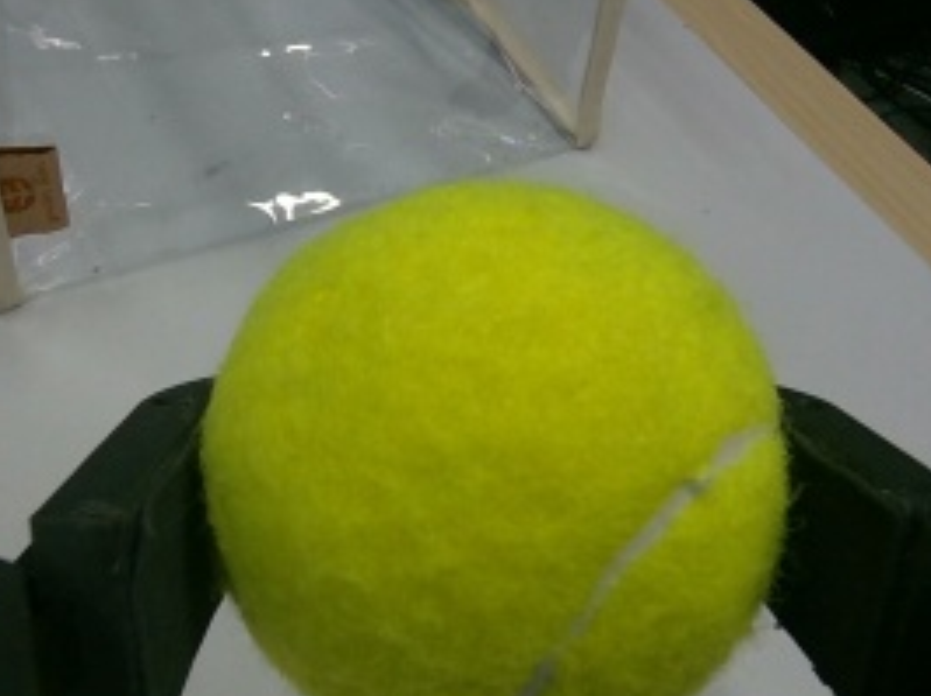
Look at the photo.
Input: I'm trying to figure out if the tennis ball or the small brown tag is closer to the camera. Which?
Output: The tennis ball.
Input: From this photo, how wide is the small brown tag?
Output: 1.7 centimetres.
